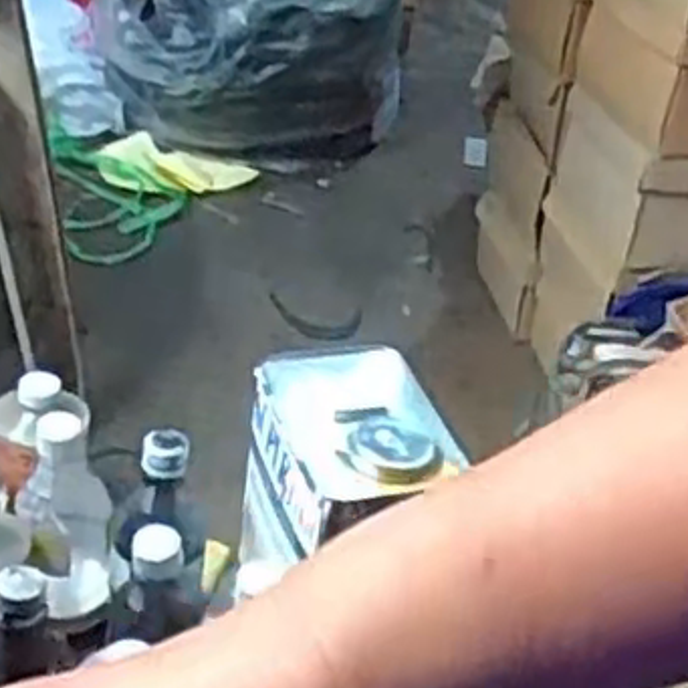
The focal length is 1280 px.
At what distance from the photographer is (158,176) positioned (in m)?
1.55

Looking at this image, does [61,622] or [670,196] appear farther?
[670,196]

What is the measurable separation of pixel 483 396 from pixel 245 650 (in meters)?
0.99

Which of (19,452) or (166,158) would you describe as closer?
(19,452)

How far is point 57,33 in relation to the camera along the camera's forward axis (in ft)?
5.11

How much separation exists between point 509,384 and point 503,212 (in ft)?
0.63

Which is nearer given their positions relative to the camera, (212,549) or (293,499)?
(293,499)

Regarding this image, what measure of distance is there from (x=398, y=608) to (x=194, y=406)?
0.90m

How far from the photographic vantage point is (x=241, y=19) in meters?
1.51

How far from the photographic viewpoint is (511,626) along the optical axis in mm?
290

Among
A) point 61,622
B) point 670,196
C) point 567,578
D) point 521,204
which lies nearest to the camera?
point 567,578

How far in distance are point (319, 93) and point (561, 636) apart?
1.35 metres

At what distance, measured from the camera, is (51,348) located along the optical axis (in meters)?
1.06

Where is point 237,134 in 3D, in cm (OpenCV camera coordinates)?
(-13.2, -26.0, 159.5)

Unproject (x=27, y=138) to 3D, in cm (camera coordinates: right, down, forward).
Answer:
(-24.8, -16.1, 100.9)

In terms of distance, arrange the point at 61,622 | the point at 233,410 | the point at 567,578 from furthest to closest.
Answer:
1. the point at 233,410
2. the point at 61,622
3. the point at 567,578

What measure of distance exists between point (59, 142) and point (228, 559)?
2.393 ft

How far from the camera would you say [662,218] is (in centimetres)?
108.9

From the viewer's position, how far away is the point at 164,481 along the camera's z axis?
875 millimetres

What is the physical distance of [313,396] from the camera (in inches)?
33.89

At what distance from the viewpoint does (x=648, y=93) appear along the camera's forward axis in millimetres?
1046

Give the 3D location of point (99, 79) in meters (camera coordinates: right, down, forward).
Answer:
(-0.300, -0.325, 1.585)

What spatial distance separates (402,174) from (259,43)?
10.21 inches
